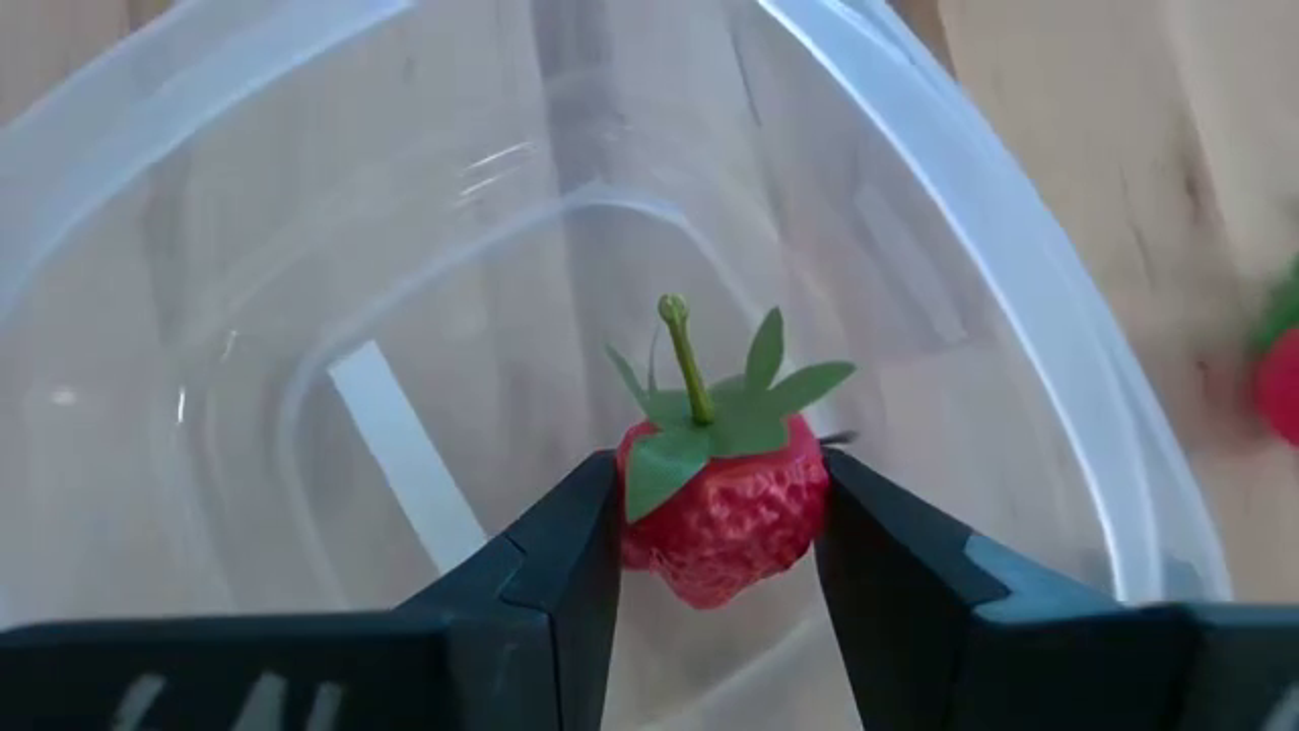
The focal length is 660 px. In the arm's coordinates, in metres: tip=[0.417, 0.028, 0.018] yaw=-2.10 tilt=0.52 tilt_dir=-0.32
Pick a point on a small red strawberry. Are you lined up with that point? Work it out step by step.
Small red strawberry: at (725, 510)
Going straight down, the gripper lands at: (728, 480)
Offset right in the image ≈ 0.000 m
Offset up in the image ≈ -0.004 m
Image right, in the arm's axes = (cos(yaw), sin(yaw)) = (cos(-2.10), sin(-2.10)) = (-0.505, -0.863)
Image up, in the arm's axes = (-sin(yaw), cos(yaw)) = (0.863, -0.505)
Move = offset right × image right + offset up × image up = 0.000 × (-0.505, -0.863) + (-0.004) × (0.863, -0.505) = (-0.003, 0.002) m
Target = tip + move = (0.417, 0.028) + (-0.003, 0.002) = (0.414, 0.030) m
Length of the move = √((-0.003)² + 0.002²) = 0.004 m
Lined up (within 0.02 m)? 0.004 < 0.02, so yes
